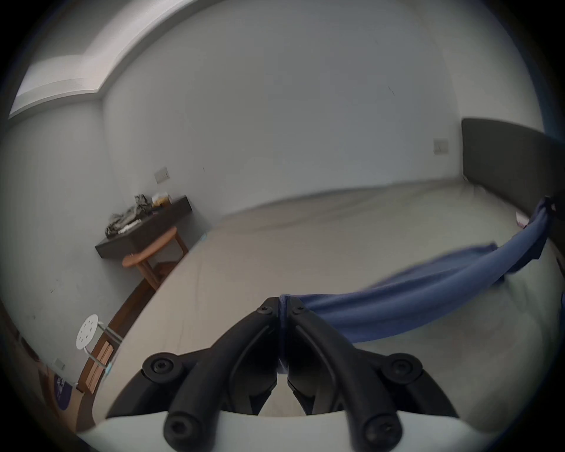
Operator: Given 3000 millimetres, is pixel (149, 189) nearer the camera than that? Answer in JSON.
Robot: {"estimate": true}
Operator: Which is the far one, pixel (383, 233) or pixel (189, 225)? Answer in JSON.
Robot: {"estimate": "pixel (189, 225)"}
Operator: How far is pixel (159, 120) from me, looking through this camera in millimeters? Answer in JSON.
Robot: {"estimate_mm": 901}
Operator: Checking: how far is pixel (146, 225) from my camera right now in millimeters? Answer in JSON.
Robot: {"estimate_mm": 814}
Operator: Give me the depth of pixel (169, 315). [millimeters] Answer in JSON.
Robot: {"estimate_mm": 440}
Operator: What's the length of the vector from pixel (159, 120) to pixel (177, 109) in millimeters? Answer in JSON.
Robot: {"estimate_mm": 201}
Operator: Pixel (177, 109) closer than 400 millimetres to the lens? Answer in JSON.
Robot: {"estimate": false}
